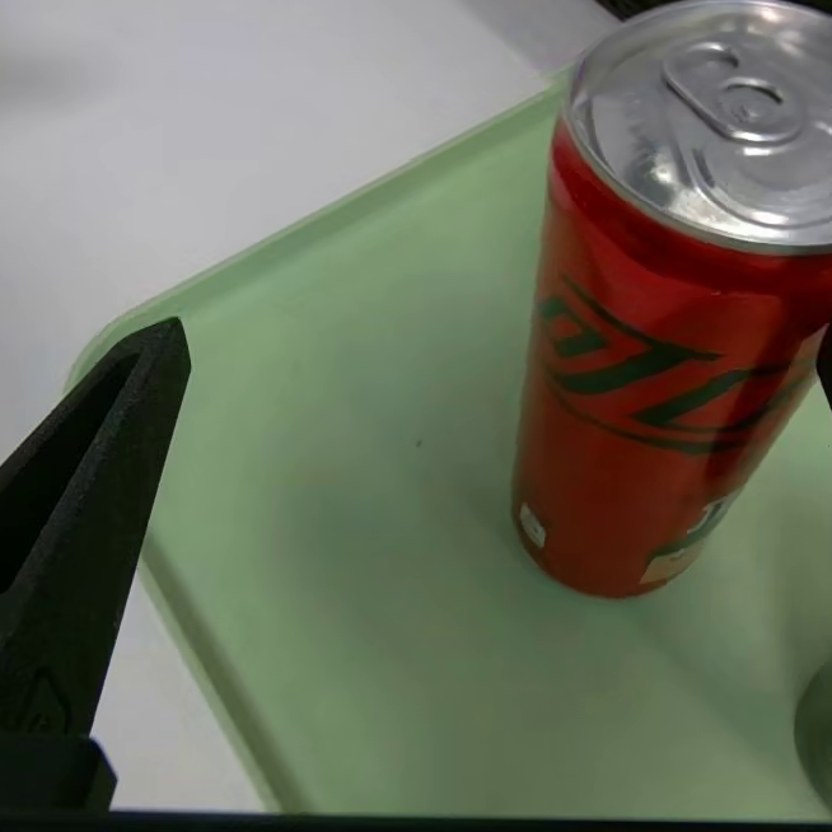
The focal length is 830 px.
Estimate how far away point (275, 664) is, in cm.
22.7
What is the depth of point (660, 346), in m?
0.135
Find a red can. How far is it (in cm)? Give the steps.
Location: (690, 337)
Opposite edges: (543, 223), (817, 360)
Apparent size = √((817 - 543)² + (360 - 223)²) = 306 px
True size ≈ 5.2 cm
Depth = focal length × true size / apparent size = 830 × 5.2 / 306 = 14.1 cm
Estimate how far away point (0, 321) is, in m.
0.282
